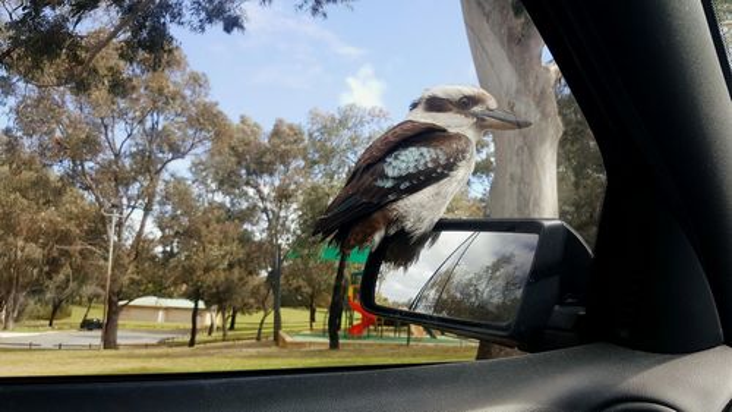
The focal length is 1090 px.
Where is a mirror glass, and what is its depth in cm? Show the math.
Pixel: (463, 277)
Endpoints: (376, 293), (532, 261)
Span in the image = √((532 − 376)² + (293 − 261)²) = 159 px
Physical span ≈ 16.6 cm
Depth = focal length × physical span / span in the image = 1090 × 16.6 / 159 = 113.8 cm
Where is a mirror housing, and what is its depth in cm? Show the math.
Pixel: (536, 295)
Endpoints: (360, 292), (583, 286)
Span in the image = √((583 − 360)² + (292 − 286)²) = 223 px
Physical span ≈ 23.3 cm
Depth = focal length × physical span / span in the image = 1090 × 23.3 / 223 = 113.9 cm
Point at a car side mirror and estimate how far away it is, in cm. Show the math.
Pixel: (489, 283)
Endpoints: (363, 283), (583, 283)
Span in the image = 583 − 363 = 220 px
Physical span ≈ 22.9 cm
Depth = focal length × physical span / span in the image = 1090 × 22.9 / 220 = 113.5 cm
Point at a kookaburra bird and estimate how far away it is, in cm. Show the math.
Pixel: (413, 172)
Endpoints: (340, 267), (488, 94)
Span in the image = √((488 − 340)² + (267 − 94)²) = 228 px
Physical span ≈ 22.1 cm
Depth = focal length × physical span / span in the image = 1090 × 22.1 / 228 = 105.7 cm
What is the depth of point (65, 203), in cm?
92.2
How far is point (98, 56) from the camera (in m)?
0.918
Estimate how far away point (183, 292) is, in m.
0.964
